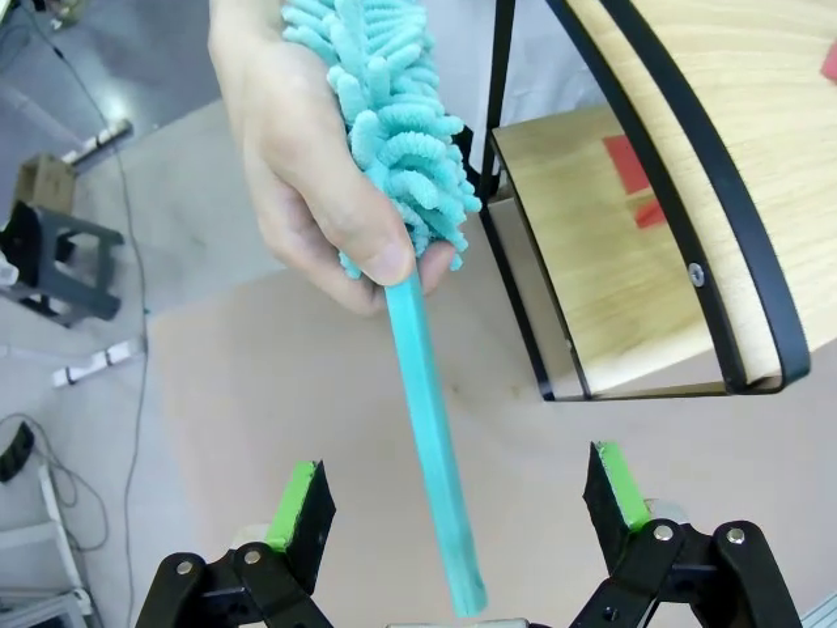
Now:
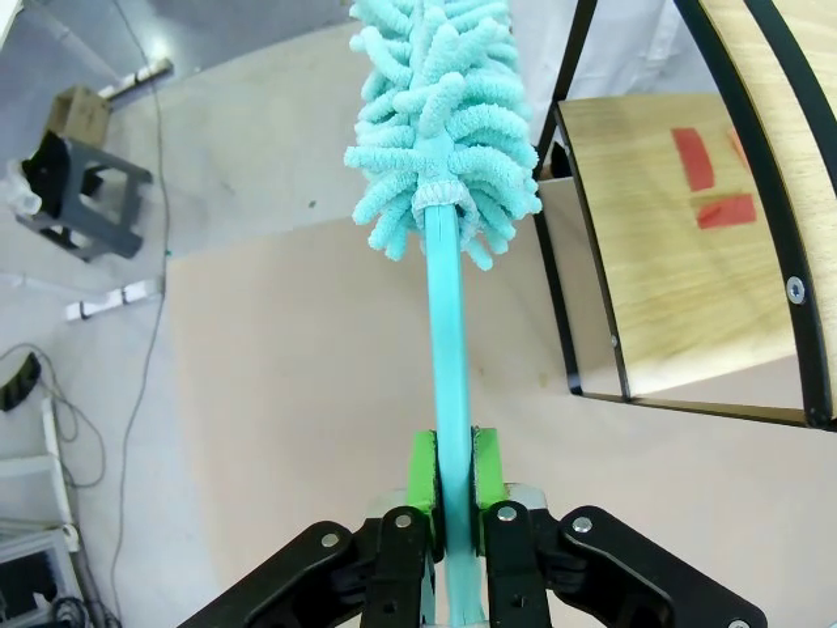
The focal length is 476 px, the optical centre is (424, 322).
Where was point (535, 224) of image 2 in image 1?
[490, 245]
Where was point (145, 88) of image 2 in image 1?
[107, 150]
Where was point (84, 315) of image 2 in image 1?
[71, 381]
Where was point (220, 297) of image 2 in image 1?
[201, 349]
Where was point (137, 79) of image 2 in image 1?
[99, 142]
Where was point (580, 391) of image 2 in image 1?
[552, 397]
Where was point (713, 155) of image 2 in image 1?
hidden
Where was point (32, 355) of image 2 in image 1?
[23, 424]
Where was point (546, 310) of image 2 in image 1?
[510, 325]
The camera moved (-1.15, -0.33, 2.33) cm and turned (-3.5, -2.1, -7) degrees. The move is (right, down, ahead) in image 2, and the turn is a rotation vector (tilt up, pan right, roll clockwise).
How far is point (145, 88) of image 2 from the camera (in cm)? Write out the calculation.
In image 1: (107, 150)
Lens distortion: too large to triangulate
Depth by eye ≈ 159.9 cm
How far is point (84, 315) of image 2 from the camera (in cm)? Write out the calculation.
In image 1: (71, 381)
Lens distortion: too large to triangulate
Depth by eye ≈ 145.7 cm
